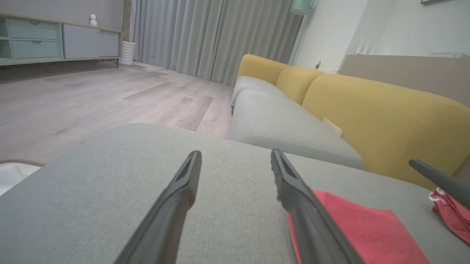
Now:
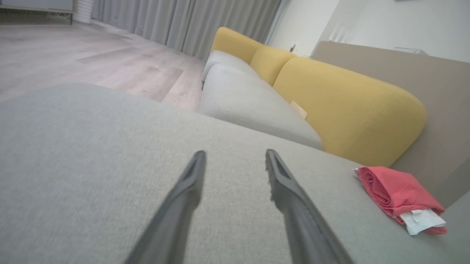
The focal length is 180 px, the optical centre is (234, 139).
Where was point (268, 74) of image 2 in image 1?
[296, 93]
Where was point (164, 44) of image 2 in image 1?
[195, 75]
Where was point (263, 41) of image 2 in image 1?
[286, 62]
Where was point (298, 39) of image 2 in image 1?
[323, 56]
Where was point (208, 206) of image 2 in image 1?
[258, 233]
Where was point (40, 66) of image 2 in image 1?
[95, 106]
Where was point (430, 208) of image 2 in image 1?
out of view
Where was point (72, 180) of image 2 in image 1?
[144, 211]
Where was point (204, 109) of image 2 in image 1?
[238, 135]
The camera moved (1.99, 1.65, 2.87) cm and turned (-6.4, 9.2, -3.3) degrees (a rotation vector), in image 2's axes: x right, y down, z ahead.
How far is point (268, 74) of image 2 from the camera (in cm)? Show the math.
In image 1: (296, 93)
Lens distortion: small
With the camera's turn undone = (296, 93) rotated by (6.4, -9.2, 3.3) degrees = (270, 76)
Disparity in x = 270 - 268 = 2 px, too small to triangulate
Estimated depth ≈ 184.3 cm
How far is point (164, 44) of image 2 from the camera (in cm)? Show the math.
In image 1: (195, 75)
Lens distortion: small
With the camera's turn undone = (195, 75) rotated by (6.4, -9.2, 3.3) degrees = (165, 44)
Disparity in x = 165 - 164 = 1 px, too small to triangulate
Estimated depth ≈ 334.2 cm
